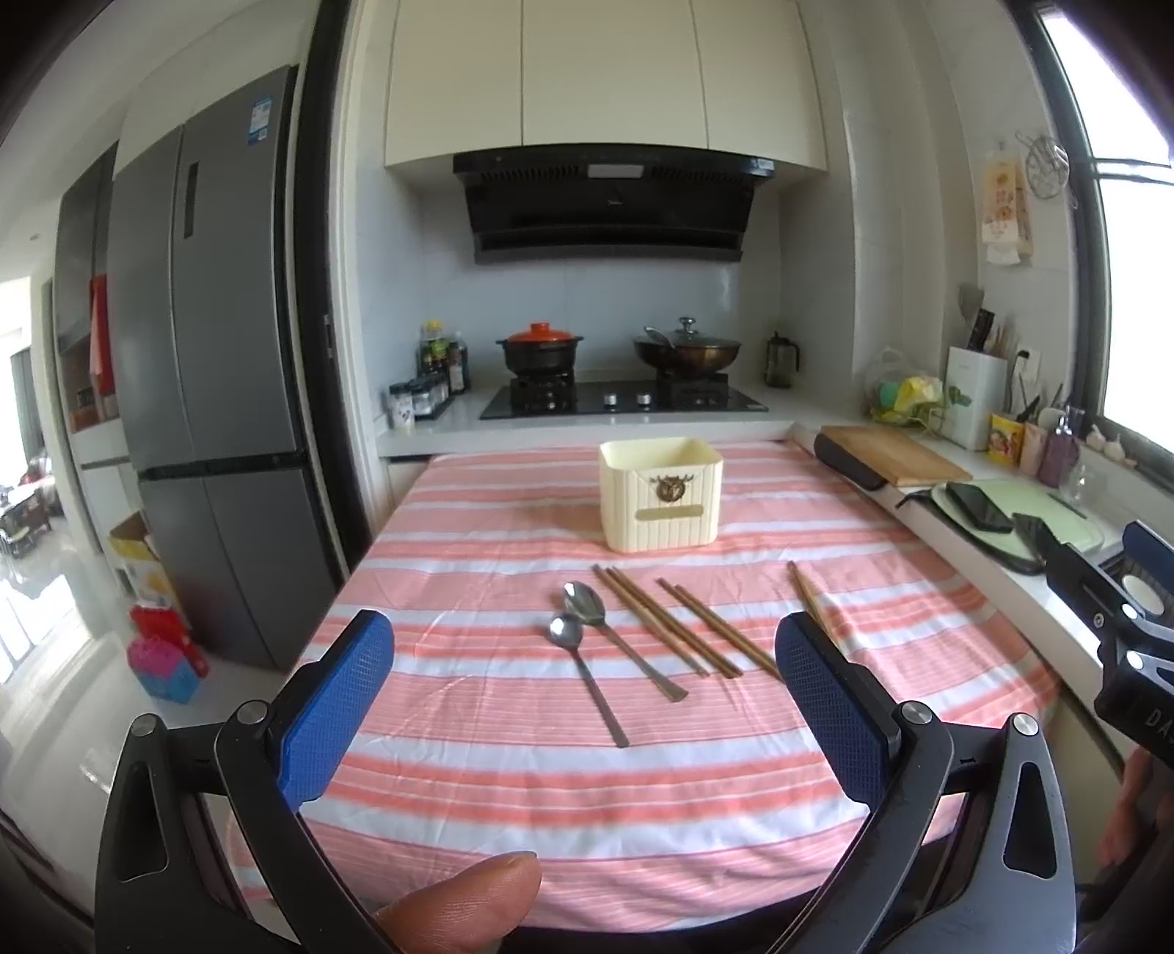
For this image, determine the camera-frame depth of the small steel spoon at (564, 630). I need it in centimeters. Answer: about 47 cm
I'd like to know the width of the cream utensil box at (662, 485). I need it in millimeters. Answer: about 164 mm
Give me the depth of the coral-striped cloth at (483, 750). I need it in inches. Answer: about 13 in
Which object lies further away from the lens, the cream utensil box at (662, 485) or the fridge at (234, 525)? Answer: the fridge
